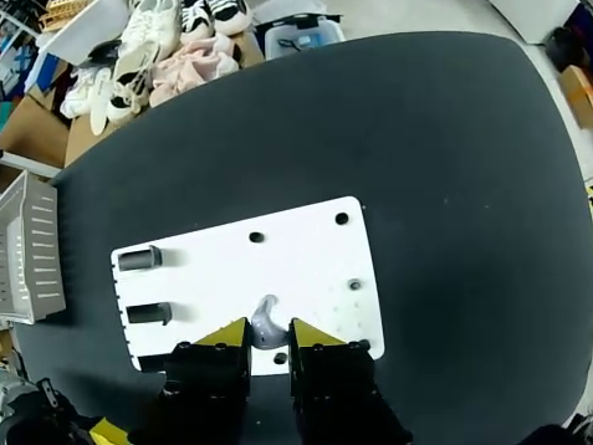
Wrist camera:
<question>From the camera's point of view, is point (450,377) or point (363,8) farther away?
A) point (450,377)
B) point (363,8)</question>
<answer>B</answer>
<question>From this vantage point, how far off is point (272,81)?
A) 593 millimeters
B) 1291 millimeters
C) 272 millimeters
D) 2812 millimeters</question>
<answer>C</answer>
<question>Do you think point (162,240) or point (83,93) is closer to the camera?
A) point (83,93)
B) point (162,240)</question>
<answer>B</answer>
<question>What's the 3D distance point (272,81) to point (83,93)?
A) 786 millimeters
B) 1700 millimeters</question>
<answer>A</answer>
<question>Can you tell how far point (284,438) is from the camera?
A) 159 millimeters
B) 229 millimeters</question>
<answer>B</answer>
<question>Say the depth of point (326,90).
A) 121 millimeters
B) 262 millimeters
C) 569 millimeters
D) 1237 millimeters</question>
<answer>B</answer>
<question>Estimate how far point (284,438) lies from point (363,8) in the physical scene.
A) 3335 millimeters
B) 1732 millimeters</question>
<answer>B</answer>
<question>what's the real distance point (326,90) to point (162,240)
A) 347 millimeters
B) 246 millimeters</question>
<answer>B</answer>
